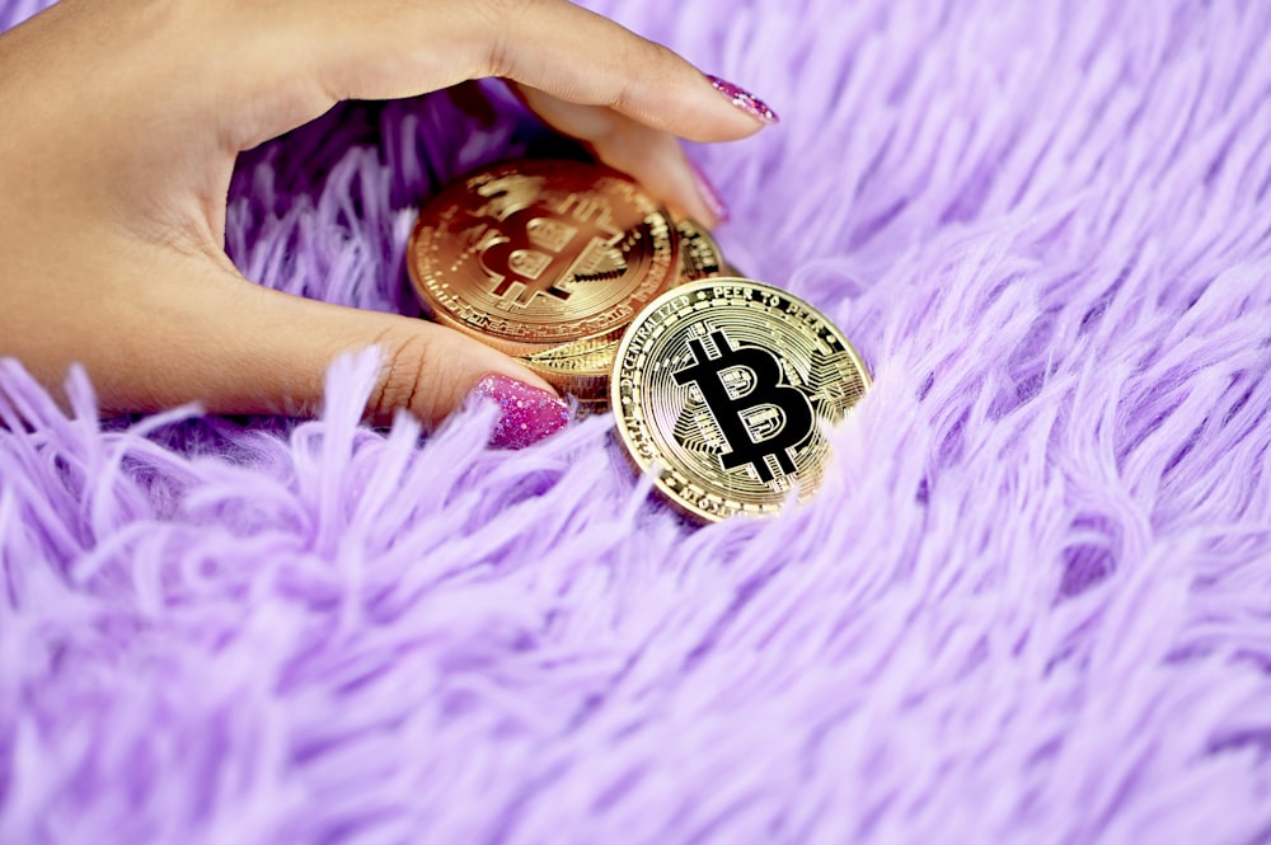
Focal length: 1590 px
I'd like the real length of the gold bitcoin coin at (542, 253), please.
approx. 4.0 cm
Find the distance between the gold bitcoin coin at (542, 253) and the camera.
approx. 23.6 cm
